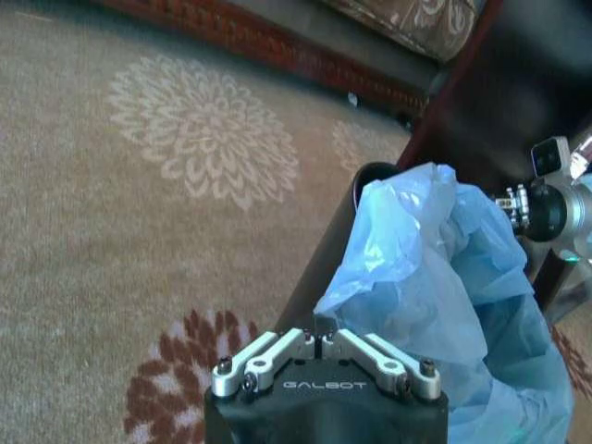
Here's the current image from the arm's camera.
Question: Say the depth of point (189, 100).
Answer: 72.7 cm

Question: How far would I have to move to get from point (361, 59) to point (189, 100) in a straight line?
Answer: 61.2 cm

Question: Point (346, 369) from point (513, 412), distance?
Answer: 14.2 cm

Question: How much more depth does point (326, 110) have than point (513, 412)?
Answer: 90.3 cm

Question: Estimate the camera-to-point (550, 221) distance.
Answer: 45.2 cm

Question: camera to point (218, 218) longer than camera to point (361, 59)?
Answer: no

